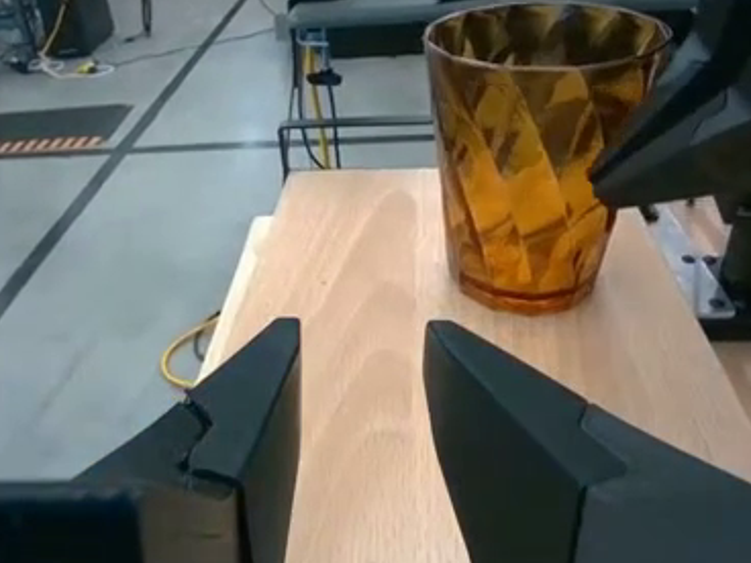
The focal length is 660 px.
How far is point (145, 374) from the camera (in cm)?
169.4
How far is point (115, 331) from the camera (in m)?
1.852
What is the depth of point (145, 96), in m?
3.360
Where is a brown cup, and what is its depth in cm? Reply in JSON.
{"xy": [517, 154], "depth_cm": 24.3}
